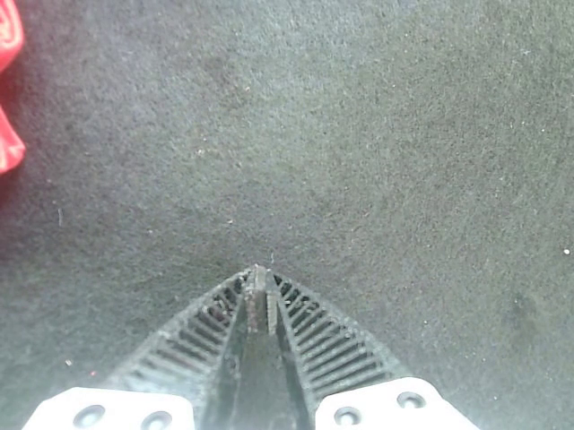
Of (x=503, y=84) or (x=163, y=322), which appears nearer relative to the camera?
(x=163, y=322)

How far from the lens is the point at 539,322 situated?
155 mm

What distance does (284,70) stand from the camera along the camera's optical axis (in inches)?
5.73

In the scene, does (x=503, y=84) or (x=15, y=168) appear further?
(x=503, y=84)

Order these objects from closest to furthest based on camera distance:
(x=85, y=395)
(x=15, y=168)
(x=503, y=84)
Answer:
(x=85, y=395) < (x=15, y=168) < (x=503, y=84)

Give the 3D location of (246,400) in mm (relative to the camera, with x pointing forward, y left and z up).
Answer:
(128, 11, -60)

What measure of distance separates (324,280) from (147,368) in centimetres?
6.9

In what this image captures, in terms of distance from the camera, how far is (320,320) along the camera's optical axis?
0.332 ft

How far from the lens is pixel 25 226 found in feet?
0.400

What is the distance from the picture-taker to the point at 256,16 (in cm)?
14.5

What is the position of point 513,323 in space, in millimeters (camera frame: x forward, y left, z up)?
(152, -86, -43)

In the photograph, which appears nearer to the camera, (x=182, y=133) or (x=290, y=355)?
(x=290, y=355)

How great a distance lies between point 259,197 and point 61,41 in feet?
0.264

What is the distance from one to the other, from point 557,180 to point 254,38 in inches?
5.16

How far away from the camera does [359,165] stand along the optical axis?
0.482 feet

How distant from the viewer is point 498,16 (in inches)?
6.53

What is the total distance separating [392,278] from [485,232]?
4.2 centimetres

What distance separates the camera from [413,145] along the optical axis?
6.00 inches

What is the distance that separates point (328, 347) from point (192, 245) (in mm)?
58

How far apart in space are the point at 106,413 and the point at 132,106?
0.094 meters

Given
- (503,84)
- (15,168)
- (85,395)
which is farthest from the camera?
(503,84)

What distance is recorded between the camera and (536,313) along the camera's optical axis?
155mm

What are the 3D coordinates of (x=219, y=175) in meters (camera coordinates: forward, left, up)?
(0.136, 0.021, 0.011)
